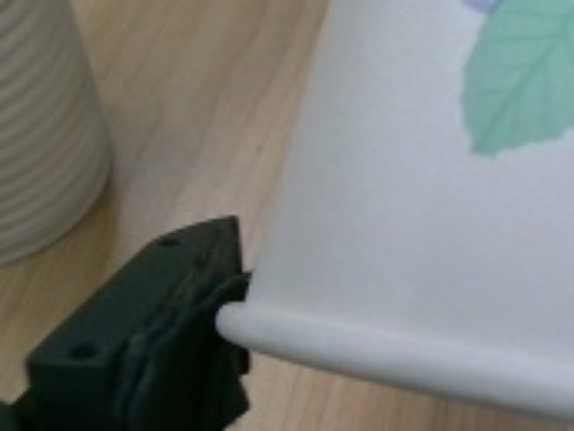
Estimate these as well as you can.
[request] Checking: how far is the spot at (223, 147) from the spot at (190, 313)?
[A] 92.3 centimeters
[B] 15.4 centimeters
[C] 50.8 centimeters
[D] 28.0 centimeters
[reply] B
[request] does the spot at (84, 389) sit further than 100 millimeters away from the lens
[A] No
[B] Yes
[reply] A
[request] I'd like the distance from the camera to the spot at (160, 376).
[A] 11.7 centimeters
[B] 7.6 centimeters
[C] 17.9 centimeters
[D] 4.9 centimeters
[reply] B
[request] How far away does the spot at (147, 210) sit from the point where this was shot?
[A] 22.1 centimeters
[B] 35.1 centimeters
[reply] A
